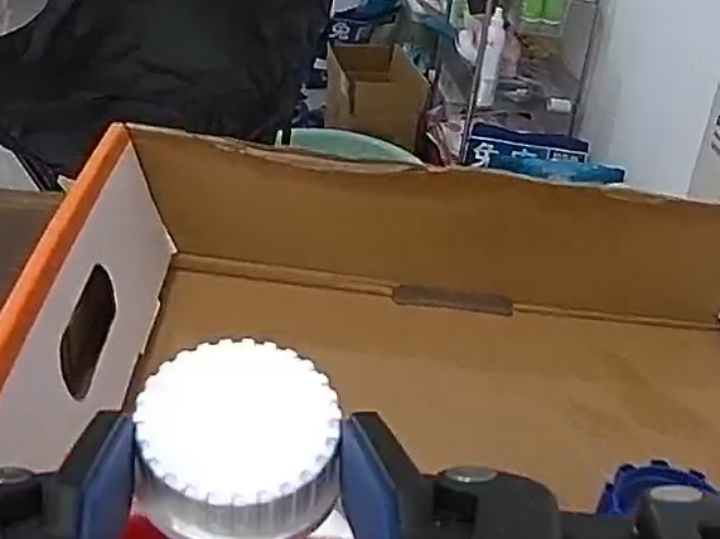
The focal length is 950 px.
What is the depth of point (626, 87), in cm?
171.3
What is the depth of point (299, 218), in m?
0.422
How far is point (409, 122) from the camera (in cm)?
213.3
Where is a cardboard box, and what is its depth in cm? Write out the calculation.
Pixel: (375, 83)
Edges: (328, 95), (425, 100)
Size in the image = sqrt((425 - 328)**2 + (100 - 95)**2) = 97 px
Real size ~ 22.5 cm
Distance from the camera = focal length * real size / size in the image = 950 * 22.5 / 97 = 220.4 cm
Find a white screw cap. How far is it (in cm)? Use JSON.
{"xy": [235, 423], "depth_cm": 14.6}
